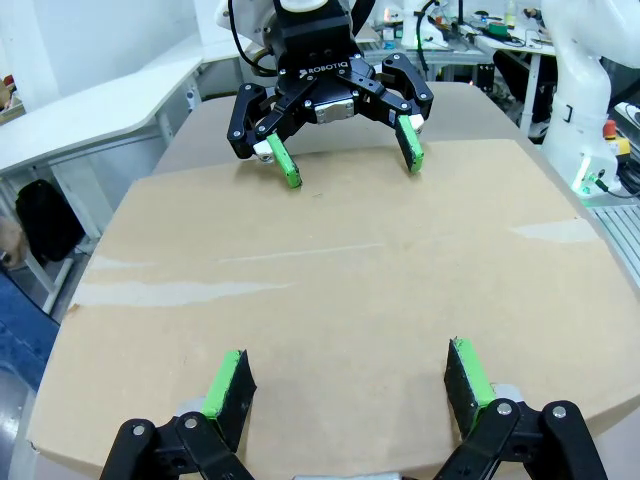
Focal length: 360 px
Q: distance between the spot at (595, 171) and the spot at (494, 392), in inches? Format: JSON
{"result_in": 27.3}
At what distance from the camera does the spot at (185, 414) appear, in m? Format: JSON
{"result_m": 0.093}
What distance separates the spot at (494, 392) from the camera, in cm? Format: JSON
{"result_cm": 9.7}
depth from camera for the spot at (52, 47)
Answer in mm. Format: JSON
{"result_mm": 1118}
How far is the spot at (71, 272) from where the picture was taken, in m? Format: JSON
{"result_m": 1.683}
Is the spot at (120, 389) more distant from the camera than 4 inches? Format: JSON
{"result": true}
